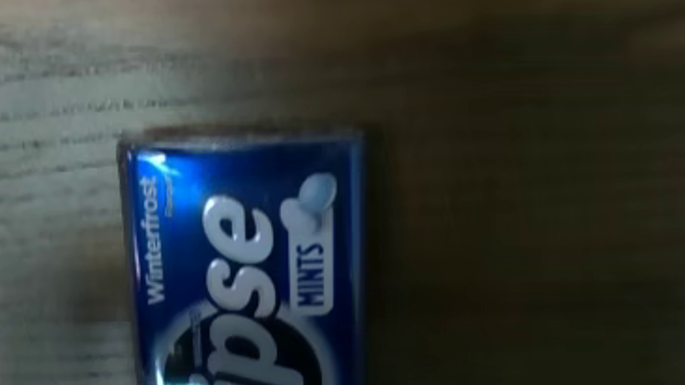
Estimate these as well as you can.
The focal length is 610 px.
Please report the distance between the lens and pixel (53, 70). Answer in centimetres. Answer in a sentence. Pixel (53, 70) sits about 10.7 cm away.
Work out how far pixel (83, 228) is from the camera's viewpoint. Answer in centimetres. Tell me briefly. 11.2 cm or so.
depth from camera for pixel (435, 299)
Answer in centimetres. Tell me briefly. 12.5 cm.
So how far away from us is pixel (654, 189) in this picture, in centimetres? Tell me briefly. Roughly 12.8 cm.
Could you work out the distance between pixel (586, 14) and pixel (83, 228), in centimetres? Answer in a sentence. I'd say 10.2 cm.
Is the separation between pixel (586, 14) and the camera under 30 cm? Yes.
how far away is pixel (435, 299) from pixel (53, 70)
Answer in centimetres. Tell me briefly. Looks like 8.6 cm.
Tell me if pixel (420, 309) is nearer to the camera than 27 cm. Yes.
